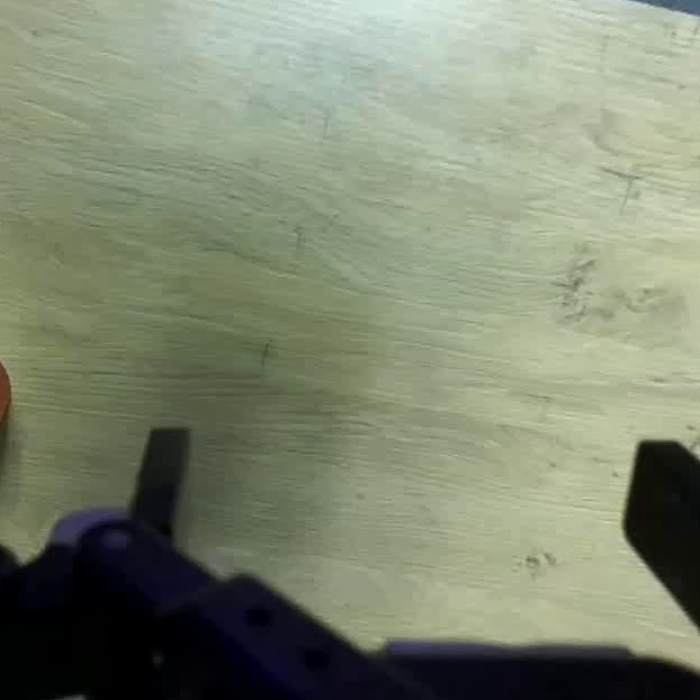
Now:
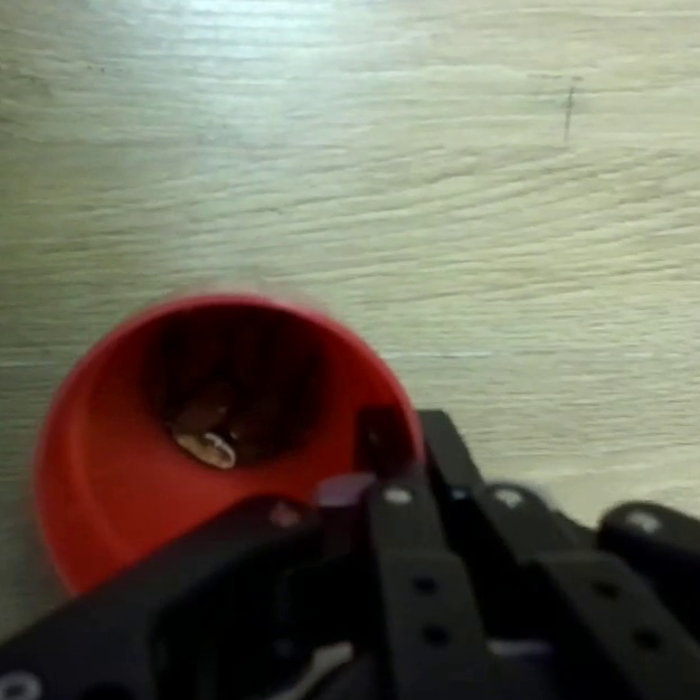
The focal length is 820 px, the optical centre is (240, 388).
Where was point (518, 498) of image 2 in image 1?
on the gripper
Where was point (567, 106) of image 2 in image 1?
[267, 354]
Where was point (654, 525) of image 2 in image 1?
on the gripper
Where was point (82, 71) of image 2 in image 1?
out of view
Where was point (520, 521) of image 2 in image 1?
on the gripper
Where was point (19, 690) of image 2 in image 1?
on the gripper
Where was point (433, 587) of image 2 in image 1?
on the gripper
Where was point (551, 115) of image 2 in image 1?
[257, 357]
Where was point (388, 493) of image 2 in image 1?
on the gripper
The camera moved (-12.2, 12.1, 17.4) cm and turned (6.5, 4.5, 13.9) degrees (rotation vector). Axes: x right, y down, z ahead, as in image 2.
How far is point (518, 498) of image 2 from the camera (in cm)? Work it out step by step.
Same point in image 1: it moves with the camera, so can't triangulate
Depth by eye ≈ 12.8 cm
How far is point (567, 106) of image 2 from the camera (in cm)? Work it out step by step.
Same point in image 1: (267, 354)
Lens distortion: small
Without the rotation = (267, 354) rotated by (-6.5, -4.5, -13.9) degrees = (205, 449)
Parallax in x = 205 - 567 = -362 px
Pixels from centre = 205 - 240 = -35 px
Depth = (focal length × move right - pixels from centre × move ahead) / parallax = (820 × (-12.2) - (-35) × 17.4) / (-362) = (-10004 - (-609)) / (-362) = -9395 / (-362) = 26.0 cm
